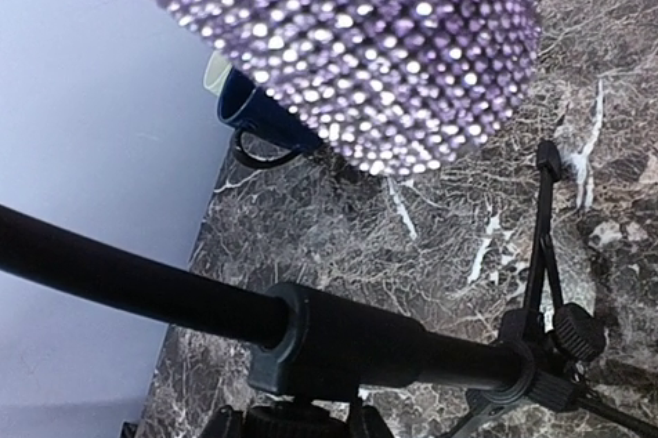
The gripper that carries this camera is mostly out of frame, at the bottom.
Lateral shift needed to align the end effector with the blue mug?
Left by 3.9 cm.
Estimate the distance between the camera and the blue mug.
37.2 cm.
